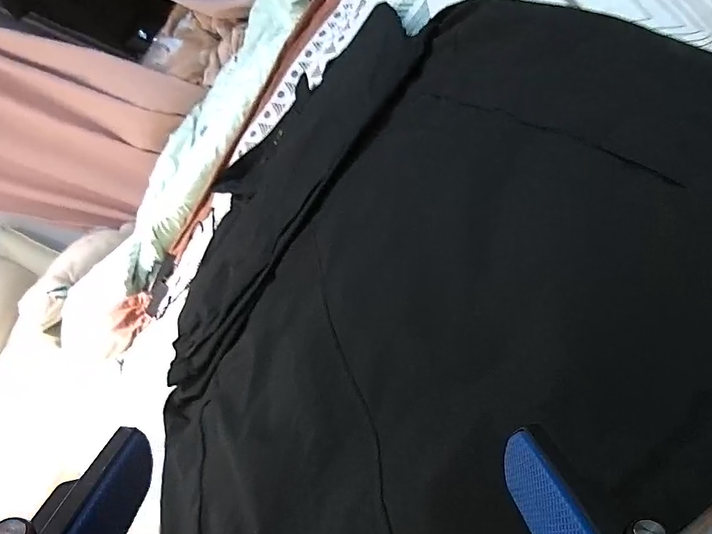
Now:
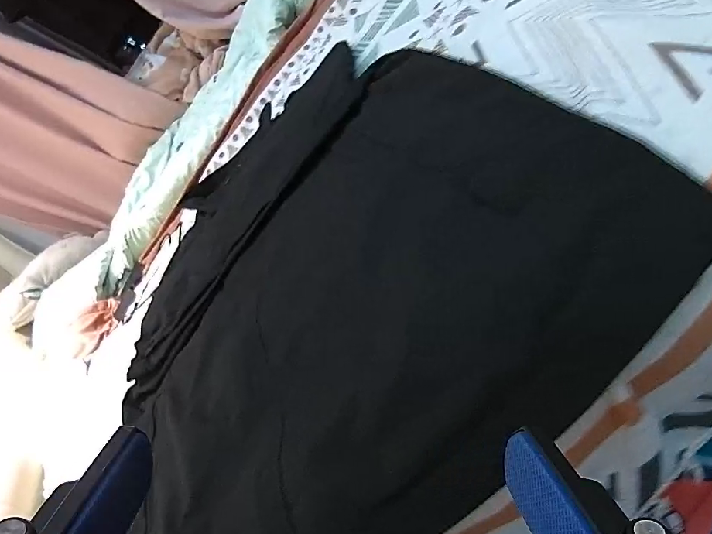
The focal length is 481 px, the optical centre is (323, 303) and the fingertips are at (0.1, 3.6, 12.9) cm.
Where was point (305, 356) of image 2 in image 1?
[398, 366]
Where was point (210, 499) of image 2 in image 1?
out of view
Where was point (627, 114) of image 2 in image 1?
out of view
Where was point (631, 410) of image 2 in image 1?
out of view
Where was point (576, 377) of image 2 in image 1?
out of view
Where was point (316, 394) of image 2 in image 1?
[421, 416]
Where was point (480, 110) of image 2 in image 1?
[592, 57]
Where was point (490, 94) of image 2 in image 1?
[600, 39]
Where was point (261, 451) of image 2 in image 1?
[349, 486]
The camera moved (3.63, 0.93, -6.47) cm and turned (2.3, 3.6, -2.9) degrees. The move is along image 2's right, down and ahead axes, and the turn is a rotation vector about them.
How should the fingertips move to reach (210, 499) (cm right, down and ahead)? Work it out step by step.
Match in image 1: out of view, so can't triangulate
Estimated depth ≈ 33.6 cm
Right of the camera ≈ -8.6 cm
Down from the camera ≈ 14.9 cm
Offset = (right, down, depth) - fingertips = (-8.6, 14.9, 33.6) - (0.1, 3.6, 12.9) = (-8.7, 11.3, 20.7) cm
Between the fingers? no
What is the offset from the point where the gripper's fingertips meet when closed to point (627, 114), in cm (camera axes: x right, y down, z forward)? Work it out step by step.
Match in image 1: out of view, so can't triangulate
Estimated depth ≈ 18.2 cm
Right of the camera ≈ 14.5 cm
Down from the camera ≈ -9.0 cm
Offset = (right, down, depth) - fingertips = (14.5, -9.0, 18.2) - (0.1, 3.6, 12.9) = (14.4, -12.6, 5.3) cm
Between the fingers? no
